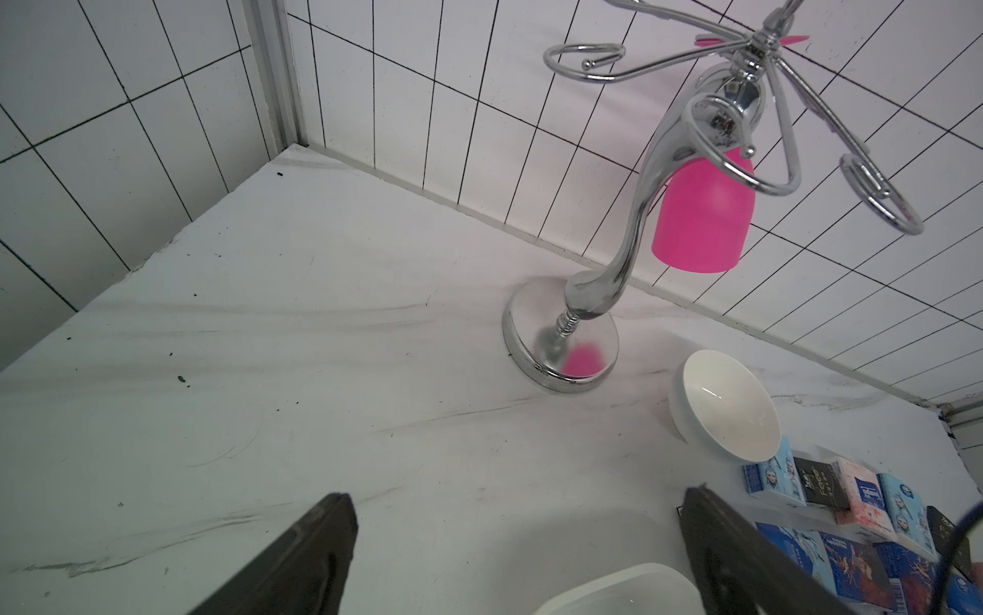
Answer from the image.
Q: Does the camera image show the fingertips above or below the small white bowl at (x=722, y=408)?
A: Below.
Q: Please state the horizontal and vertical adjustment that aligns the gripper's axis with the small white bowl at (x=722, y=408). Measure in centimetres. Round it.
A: Right: 26 cm / down: 20 cm.
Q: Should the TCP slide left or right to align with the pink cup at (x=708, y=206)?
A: Right.
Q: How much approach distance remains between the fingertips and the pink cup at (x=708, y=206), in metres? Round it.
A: 0.23 m.
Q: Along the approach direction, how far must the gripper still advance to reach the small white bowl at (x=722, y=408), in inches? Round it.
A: 10 in.
